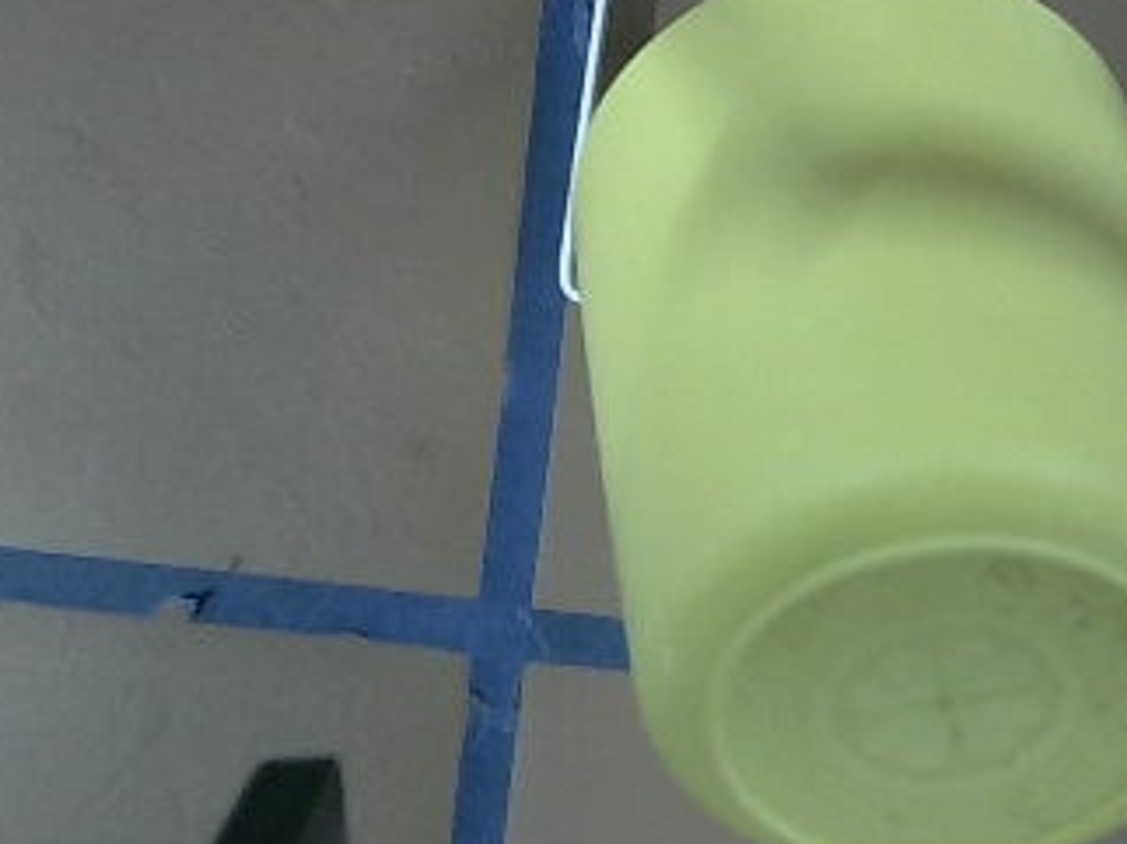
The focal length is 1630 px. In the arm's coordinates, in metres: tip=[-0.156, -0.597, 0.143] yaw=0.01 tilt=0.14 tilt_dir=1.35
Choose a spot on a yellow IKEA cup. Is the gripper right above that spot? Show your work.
Yellow IKEA cup: at (887, 537)
Where the gripper would land: (830, 786)
Error right in the picture ≈ 0.003 m
Error up in the picture ≈ 0.029 m
Picture right, in the arm's axes = (cos(yaw), sin(yaw)) = (cos(0.01), sin(0.01)) = (1.000, 0.010)
Picture up, in the arm's axes = (-sin(yaw), cos(yaw)) = (-0.010, 1.000)
Move = error right · picture right + error up · picture up = 0.003 · (1.000, 0.010) + 0.029 · (-0.010, 1.000) = (0.003, 0.029) m
Target = tip + move = (-0.156, -0.597) + (0.003, 0.029) = (-0.153, -0.568) m
Length of the move = √(0.003² + 0.029²) = 0.029 m
Lined up (within 0.02 m)? 0.029 ≥ 0.02, so no
